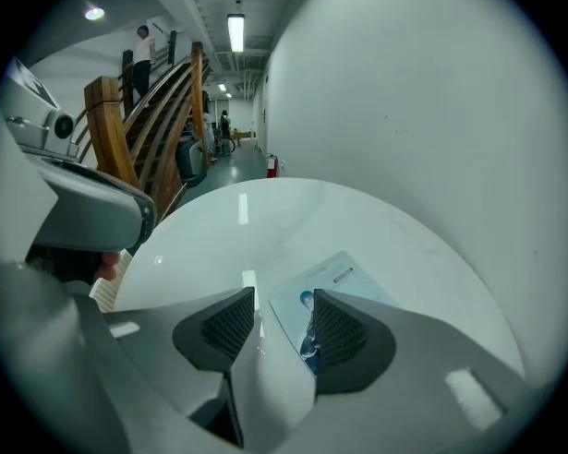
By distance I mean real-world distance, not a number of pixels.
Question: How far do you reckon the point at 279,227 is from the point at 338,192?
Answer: 19.5 cm

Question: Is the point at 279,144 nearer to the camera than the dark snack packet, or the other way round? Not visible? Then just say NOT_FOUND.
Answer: NOT_FOUND

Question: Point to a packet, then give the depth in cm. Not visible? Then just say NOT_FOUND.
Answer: 339,278, 14.6 cm

